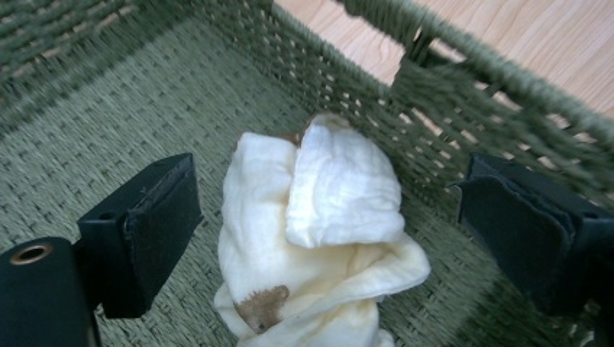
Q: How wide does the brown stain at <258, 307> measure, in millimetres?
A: 22 millimetres
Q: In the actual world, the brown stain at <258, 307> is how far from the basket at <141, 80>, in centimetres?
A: 19.5 centimetres
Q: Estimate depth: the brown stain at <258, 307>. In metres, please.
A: 0.139 metres
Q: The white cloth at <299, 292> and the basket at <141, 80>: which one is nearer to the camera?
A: the white cloth
